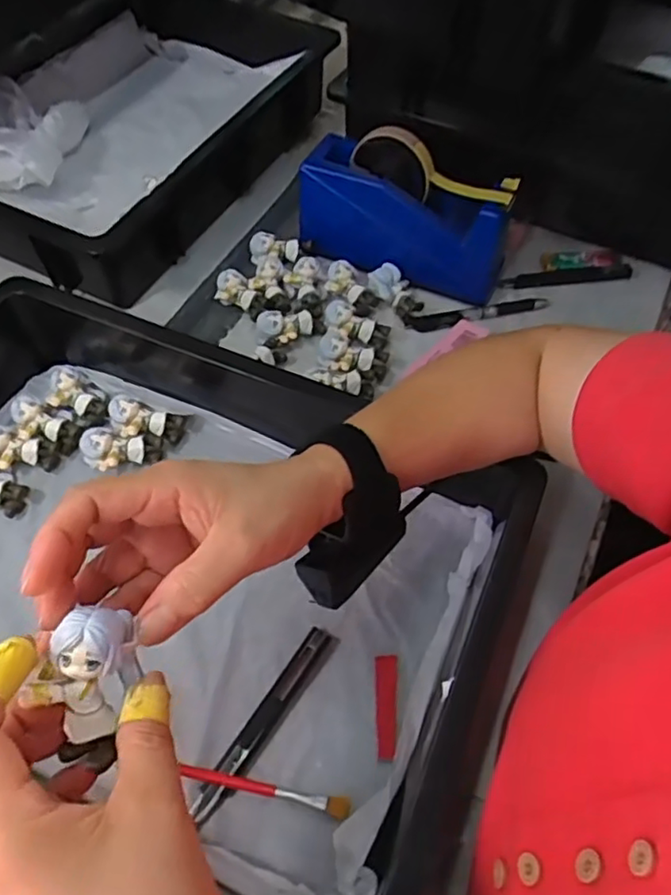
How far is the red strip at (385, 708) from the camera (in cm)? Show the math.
Edges: (386, 655), (386, 762)
Real size across the view: about 7.0 cm
Size in the image = 762 - 655 = 107 px
Focal length: about 630 px
Distance = focal length * real size / size in the image = 630 * 7.0 / 107 = 41.2 cm
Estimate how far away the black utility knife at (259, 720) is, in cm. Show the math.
Edges: (328, 633), (194, 821)
Real size across the view: about 15.0 cm
Size in the image = sqrt((328 - 194)^2 + (821 - 633)^2) = 231 px
Distance = focal length * real size / size in the image = 630 * 15.0 / 231 = 40.9 cm
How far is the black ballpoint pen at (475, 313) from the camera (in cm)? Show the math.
Edges: (404, 325), (547, 306)
Real size across the view: about 13.7 cm
Size in the image = sqrt((547 - 404)^2 + (325 - 306)^2) = 144 px
Distance = focal length * real size / size in the image = 630 * 13.7 / 144 = 59.9 cm
